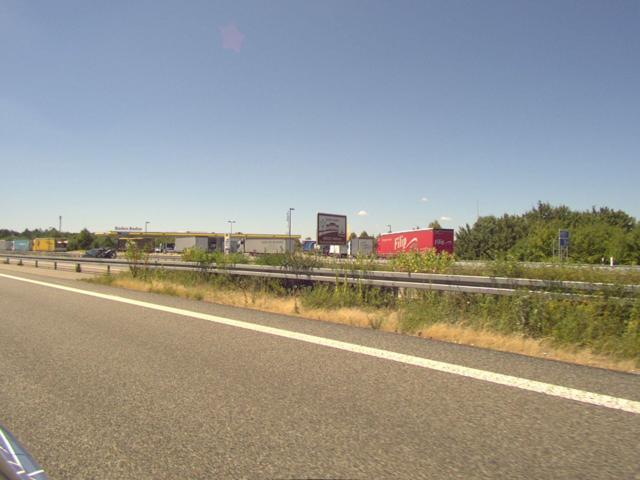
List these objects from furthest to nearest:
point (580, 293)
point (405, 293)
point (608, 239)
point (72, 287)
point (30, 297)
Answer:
point (608, 239) > point (72, 287) > point (30, 297) > point (405, 293) > point (580, 293)

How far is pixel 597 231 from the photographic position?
133ft

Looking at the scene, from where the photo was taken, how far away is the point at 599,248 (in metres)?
38.3

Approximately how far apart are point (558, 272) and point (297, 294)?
6.16 metres

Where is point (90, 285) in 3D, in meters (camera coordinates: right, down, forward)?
(-8.35, 1.61, 14.50)

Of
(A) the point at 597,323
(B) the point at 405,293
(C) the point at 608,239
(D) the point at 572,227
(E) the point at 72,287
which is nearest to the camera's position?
(A) the point at 597,323

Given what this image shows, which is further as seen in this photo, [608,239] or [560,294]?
[608,239]

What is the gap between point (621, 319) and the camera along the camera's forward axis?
582 cm

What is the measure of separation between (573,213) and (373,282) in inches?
1864

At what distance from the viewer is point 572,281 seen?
6298mm

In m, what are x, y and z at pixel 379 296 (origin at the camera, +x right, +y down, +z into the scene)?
(1.31, 1.20, 8.72)

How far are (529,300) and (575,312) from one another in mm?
788

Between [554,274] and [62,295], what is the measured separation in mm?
12645

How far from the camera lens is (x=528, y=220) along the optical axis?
49.6 meters

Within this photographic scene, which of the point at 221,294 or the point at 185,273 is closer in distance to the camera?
the point at 221,294

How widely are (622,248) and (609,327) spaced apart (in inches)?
1567

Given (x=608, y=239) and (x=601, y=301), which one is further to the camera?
(x=608, y=239)

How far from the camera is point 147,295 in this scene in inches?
450

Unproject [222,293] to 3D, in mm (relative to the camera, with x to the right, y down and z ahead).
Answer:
(-2819, 1486, 11511)

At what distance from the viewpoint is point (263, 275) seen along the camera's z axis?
37.0 ft

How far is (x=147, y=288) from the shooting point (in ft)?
41.2

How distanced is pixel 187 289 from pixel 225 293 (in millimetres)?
1163

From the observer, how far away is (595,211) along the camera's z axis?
1797 inches
